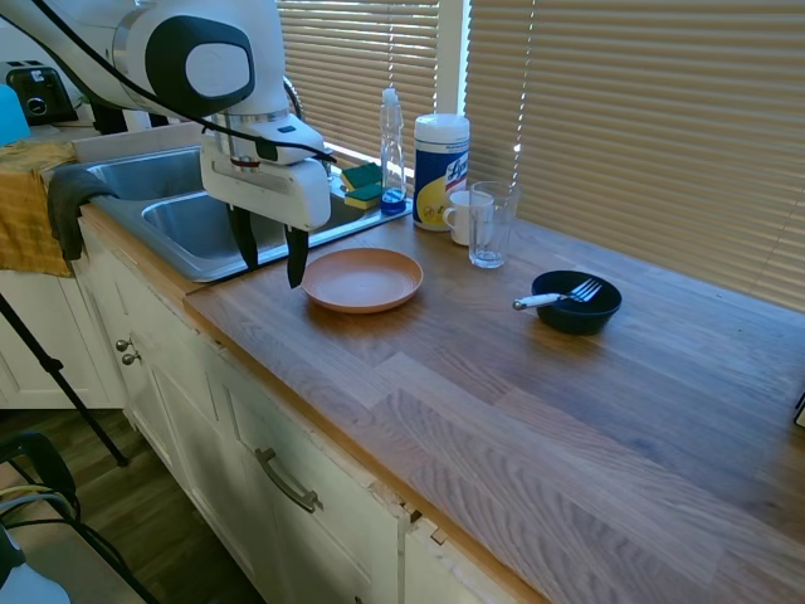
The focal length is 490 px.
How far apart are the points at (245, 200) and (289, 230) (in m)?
0.07
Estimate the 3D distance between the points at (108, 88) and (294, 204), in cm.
20.2
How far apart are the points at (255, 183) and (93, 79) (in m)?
0.18
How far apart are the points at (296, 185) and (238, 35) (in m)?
0.15
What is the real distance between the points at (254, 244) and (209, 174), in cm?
10.7
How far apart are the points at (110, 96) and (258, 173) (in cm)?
15.9
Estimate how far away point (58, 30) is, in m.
0.45
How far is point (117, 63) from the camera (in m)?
0.44
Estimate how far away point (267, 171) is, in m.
0.56
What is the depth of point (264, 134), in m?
0.53
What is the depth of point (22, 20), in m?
0.42
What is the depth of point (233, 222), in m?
0.66
